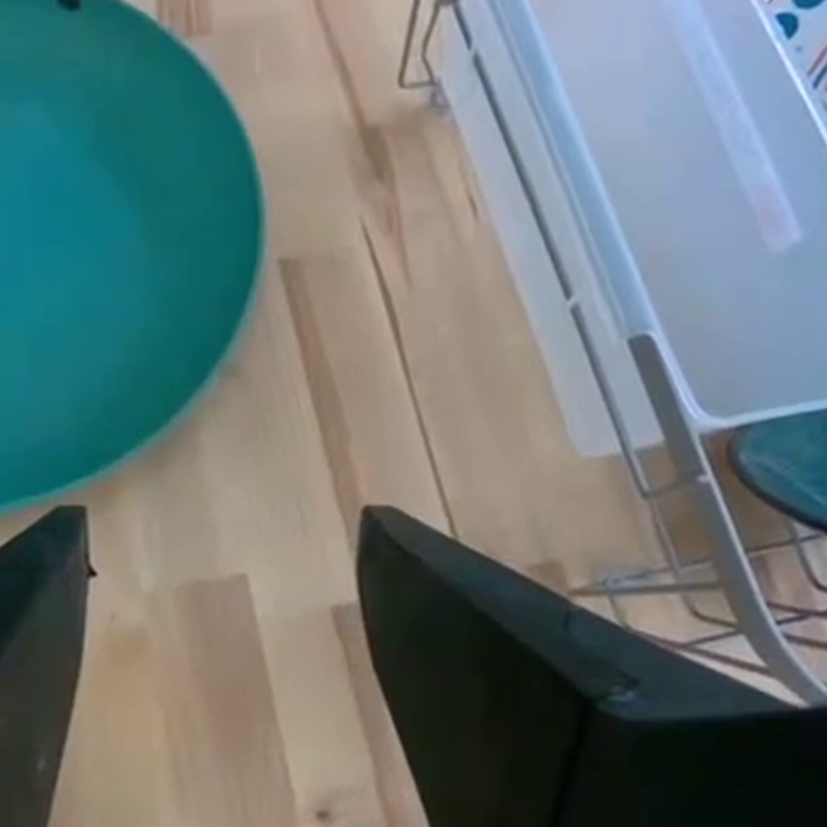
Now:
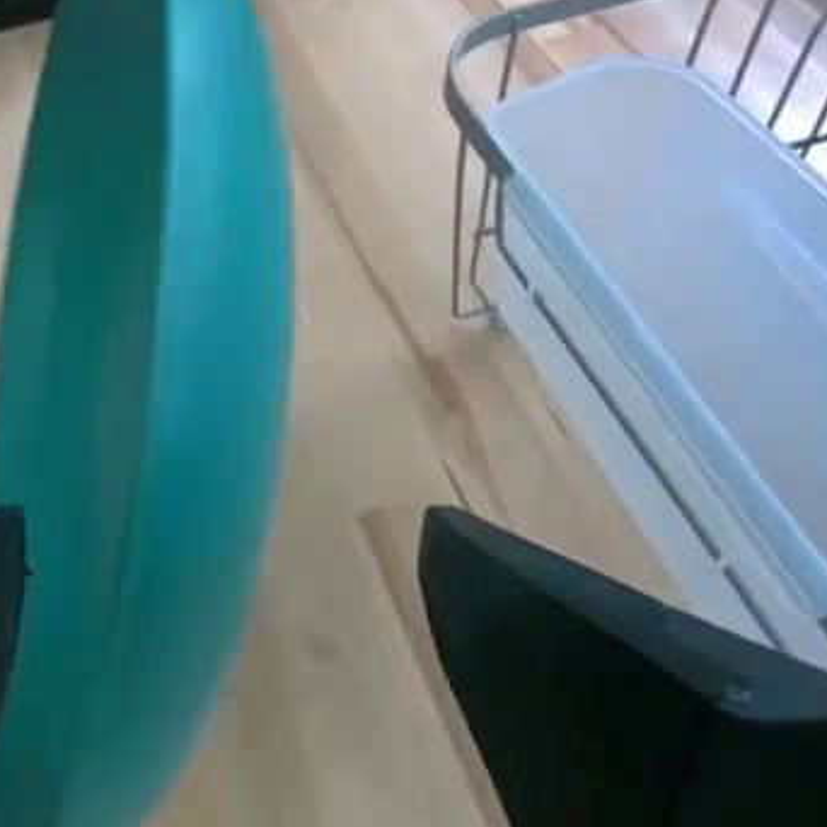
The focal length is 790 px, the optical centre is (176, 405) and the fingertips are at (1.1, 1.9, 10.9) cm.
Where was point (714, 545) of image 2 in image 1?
[569, 287]
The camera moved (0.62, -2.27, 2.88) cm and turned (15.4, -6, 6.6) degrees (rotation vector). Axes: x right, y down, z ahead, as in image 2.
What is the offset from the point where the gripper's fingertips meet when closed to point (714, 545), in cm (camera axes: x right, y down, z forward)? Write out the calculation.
In image 1: (569, 287)
Lens distortion: small
Corrected for the turn = (569, 287) rotated by (-15.4, 6, -6.6) degrees = (668, 448)
Parallax in y = 448 - 545 = -97 px
Pixels from centre = 448 - 405 = 43 px
Depth = (focal length * move down - pixels from centre * move ahead) / parallax = (790 * (-2.27) - 43 * 2.88) / (-97) = (-1793.3 - 123.84) / (-97) = -1917.14 / (-97) = 19.8 cm
Right of the camera: about 13.7 cm
Down from the camera: about 3.5 cm
From the fingertips = (right, down, depth) - fingertips = (13.7, 3.5, 19.8) - (1.1, 1.9, 10.9) = (12.6, 1.6, 8.9) cm
If I closed now, would that point be between the fingertips? no
